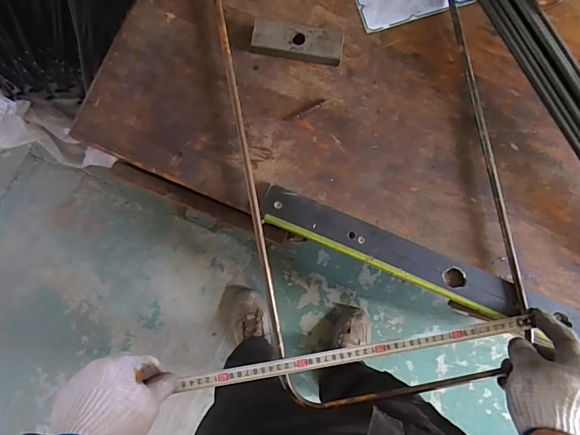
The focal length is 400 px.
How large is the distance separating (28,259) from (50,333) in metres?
0.247

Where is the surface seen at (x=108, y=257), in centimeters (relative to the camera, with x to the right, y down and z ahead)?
(-58.8, 12.9, 130.0)

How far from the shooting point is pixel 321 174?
553 millimetres

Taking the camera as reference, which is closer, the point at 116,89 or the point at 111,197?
the point at 116,89

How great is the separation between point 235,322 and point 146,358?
807 mm

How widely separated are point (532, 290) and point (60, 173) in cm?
135.6

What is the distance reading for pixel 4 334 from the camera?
1.262m

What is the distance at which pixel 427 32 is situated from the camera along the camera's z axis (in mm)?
585

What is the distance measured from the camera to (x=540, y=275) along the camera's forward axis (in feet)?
1.797

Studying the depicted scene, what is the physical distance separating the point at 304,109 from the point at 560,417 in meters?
0.464

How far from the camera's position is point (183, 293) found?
128.2 centimetres

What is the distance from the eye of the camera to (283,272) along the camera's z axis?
1.288m

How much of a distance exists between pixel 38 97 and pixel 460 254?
1436 mm

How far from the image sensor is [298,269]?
1.304 meters

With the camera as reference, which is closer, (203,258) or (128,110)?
(128,110)

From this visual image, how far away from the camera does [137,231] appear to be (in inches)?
51.66

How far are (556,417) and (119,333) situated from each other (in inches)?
47.10

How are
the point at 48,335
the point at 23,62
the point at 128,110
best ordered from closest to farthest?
the point at 128,110, the point at 23,62, the point at 48,335

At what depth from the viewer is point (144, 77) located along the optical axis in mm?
561

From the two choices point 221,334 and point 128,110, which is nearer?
point 128,110

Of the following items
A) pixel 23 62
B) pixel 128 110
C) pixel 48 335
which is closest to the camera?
pixel 128 110

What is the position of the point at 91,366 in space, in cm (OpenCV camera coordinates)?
(-22.0, 16.5, 44.4)

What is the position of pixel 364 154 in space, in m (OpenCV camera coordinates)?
(0.103, -0.087, 0.557)
